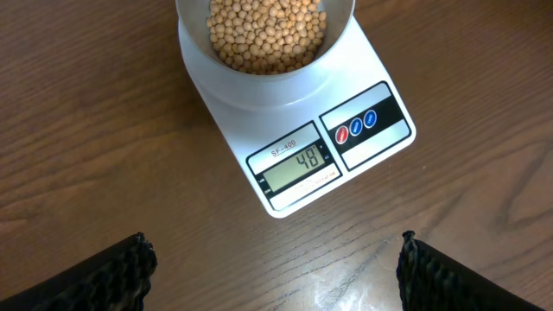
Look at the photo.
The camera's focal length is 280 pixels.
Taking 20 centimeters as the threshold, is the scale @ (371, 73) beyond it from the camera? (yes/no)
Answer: Yes
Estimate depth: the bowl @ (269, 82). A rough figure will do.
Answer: 21 centimeters
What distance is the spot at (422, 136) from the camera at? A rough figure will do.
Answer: 26 centimeters
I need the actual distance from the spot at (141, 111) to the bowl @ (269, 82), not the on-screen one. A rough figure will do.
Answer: 13 centimeters
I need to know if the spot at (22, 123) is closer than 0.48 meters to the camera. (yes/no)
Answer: Yes
